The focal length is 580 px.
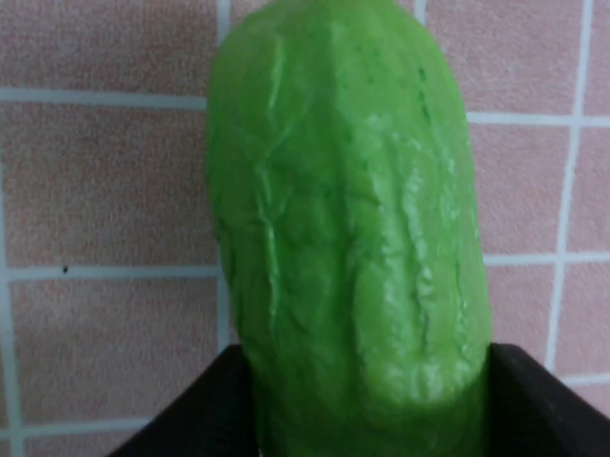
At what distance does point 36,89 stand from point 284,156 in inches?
3.46

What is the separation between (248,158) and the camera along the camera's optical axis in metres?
0.093

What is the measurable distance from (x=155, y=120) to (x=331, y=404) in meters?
0.093

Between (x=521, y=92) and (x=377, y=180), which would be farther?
(x=521, y=92)

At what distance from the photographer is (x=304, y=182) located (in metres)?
0.089

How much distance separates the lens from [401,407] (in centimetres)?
9.0

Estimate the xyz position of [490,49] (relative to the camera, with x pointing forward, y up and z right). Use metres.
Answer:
(0.162, 0.051, 0.053)

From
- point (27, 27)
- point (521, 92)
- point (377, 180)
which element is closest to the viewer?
point (377, 180)

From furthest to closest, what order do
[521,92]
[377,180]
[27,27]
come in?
[521,92] > [27,27] > [377,180]

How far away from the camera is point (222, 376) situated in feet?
0.331

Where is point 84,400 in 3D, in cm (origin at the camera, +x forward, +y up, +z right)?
(16.1, -4.6, -5.9)

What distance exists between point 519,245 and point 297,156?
10.9 centimetres

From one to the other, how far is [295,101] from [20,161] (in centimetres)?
9.1

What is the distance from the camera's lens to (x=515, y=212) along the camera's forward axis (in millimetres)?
171

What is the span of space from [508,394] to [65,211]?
11.6cm

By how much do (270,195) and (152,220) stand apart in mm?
74

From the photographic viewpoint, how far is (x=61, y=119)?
0.149 m

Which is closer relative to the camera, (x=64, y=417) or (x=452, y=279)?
(x=452, y=279)

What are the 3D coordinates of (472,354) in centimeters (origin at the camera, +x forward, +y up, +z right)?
(9.8, -2.2, 2.9)

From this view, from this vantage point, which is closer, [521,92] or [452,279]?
[452,279]

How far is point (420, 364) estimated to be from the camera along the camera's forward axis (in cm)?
9.0

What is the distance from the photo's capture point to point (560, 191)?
6.83 inches

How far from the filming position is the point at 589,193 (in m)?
0.176
